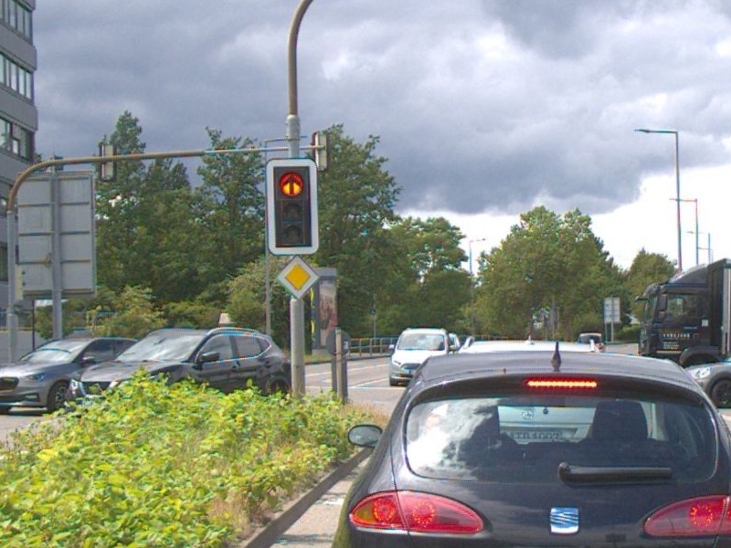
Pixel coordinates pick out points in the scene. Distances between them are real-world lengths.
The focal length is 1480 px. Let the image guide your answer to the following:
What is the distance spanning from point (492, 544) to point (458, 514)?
0.18 metres

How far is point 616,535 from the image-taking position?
16.2 ft

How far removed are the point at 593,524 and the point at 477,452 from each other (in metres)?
0.90

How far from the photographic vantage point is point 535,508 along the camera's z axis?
5076 mm

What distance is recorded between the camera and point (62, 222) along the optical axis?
4358cm

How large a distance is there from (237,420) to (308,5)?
22.4 ft

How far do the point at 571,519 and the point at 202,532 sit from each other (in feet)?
13.5

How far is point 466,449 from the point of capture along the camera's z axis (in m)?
5.71

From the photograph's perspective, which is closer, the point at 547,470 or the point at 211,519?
the point at 547,470

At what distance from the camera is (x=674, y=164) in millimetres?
66146

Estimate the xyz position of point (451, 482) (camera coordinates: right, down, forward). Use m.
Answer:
(0.30, 0.70, 5.18)

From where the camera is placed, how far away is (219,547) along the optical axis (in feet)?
30.1

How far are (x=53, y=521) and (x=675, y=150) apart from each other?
60472 mm

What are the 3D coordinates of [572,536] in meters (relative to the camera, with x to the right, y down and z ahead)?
(0.70, 0.85, 4.95)

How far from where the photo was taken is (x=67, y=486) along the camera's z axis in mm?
9042

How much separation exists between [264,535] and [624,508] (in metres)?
5.82

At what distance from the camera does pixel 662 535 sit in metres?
4.88

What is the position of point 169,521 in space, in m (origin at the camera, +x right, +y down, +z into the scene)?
(-1.10, 1.33, 8.43)

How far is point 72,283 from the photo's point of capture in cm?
4347
